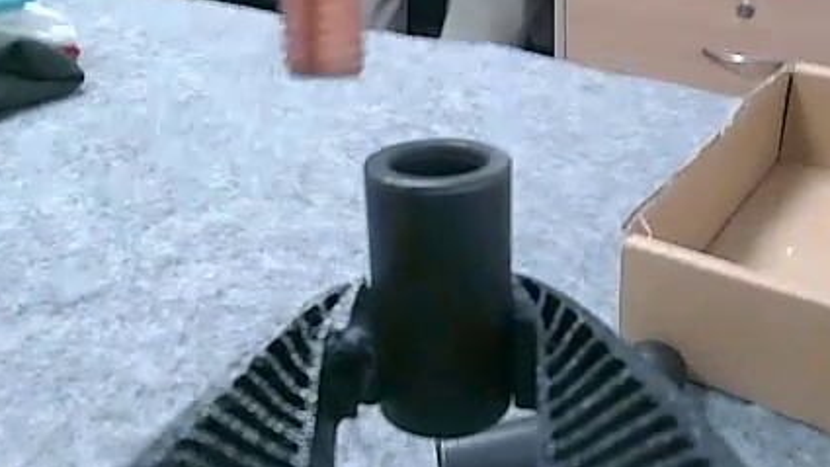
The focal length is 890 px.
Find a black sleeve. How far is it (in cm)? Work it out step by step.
Pixel: (436, 264)
Opposite edges: (436, 139), (445, 438)
Size in pixels = √((445 - 436)² + (438 - 139)²) = 299 px
Real size ≈ 4.1 cm
Distance from the camera = focal length · real size / size in pixels = 890 · 4.1 / 299 = 12.2 cm
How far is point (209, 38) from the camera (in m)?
0.515
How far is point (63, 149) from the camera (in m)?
0.400
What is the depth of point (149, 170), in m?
0.377
